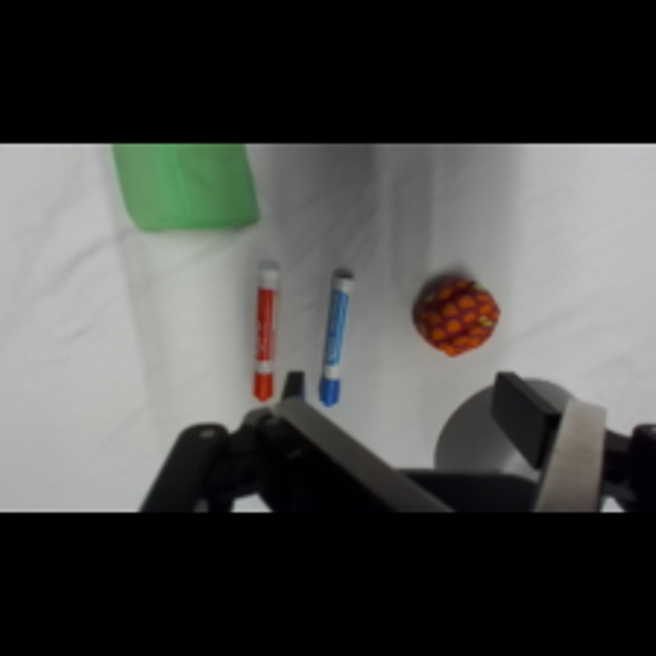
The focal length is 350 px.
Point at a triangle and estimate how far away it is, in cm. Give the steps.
Position in the image: (188, 185)
Endpoints: (121, 187), (253, 187)
Size in the image = 253 - 121 = 132 px
Actual size: about 9.9 cm
Depth = focal length * actual size / size in the image = 350 * 9.9 / 132 = 26.2 cm
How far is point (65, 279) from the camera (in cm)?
29.7
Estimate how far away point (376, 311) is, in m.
0.328
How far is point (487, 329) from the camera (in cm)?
29.5
